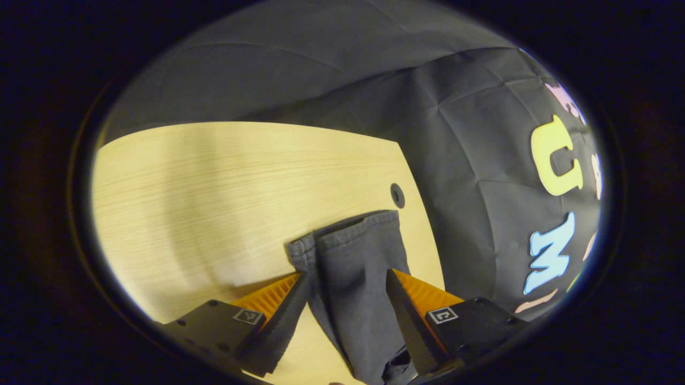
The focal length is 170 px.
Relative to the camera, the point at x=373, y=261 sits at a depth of 200 millimetres.
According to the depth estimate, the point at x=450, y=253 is 628 millimetres from the camera.
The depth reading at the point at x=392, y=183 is 371 millimetres.
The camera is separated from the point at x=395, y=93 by 751 millimetres.
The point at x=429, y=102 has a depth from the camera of 639 millimetres.
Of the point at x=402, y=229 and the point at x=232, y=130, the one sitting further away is the point at x=402, y=229.
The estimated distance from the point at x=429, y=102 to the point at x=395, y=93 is 215 millimetres.
